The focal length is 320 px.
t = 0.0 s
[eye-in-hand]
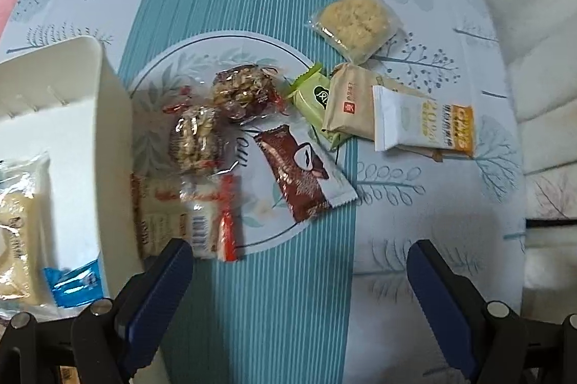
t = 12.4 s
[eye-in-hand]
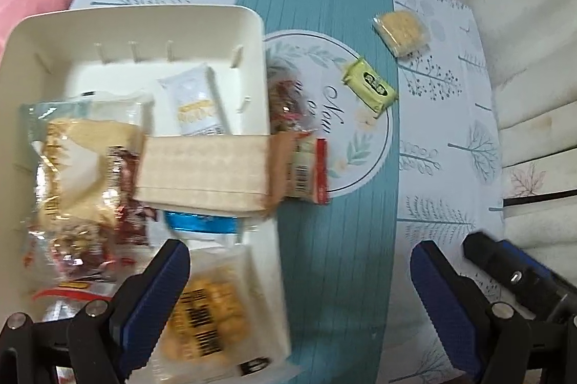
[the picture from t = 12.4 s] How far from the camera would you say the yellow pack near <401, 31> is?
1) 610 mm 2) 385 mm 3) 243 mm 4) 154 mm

2

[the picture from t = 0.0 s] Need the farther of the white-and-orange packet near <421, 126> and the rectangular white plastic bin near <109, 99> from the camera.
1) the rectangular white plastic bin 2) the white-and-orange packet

2

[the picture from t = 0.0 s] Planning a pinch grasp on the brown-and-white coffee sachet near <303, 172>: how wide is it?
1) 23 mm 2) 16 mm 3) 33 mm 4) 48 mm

4

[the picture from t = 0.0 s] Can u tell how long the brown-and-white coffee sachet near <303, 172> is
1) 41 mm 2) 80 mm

2

